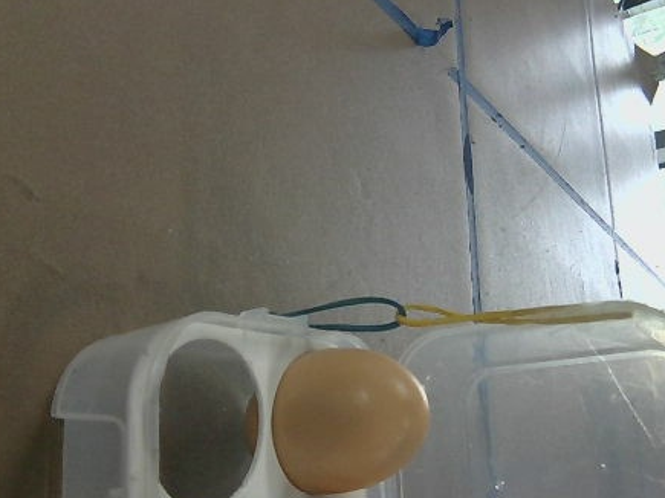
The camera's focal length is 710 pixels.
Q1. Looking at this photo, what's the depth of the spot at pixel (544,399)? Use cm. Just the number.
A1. 21.6

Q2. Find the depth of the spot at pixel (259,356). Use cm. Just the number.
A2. 19.6

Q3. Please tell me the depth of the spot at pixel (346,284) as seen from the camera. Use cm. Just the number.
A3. 30.2

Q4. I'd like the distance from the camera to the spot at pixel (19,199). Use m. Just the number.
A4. 0.180

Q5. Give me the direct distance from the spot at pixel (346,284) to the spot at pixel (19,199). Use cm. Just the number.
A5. 15.0

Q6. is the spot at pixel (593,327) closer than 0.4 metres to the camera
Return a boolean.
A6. true

